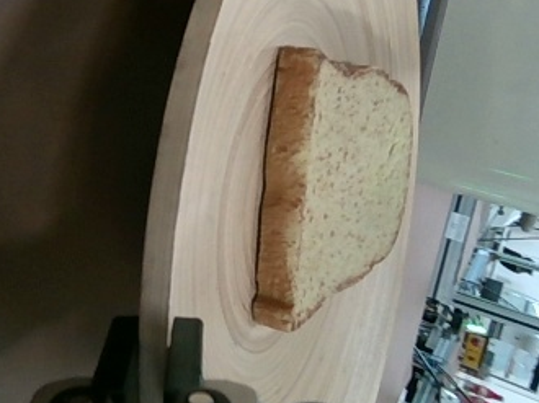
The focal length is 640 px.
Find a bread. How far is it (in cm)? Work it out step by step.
Pixel: (340, 141)
Edges: (323, 301), (348, 64)
Size in pixels = √((348 - 323)² + (301 - 64)²) = 238 px
Actual size ≈ 9.9 cm
Depth = focal length · actual size / size in pixels = 640 · 9.9 / 238 = 26.6 cm
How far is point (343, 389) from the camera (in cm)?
33.1
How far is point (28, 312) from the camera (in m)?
0.181
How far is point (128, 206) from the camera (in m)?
0.213
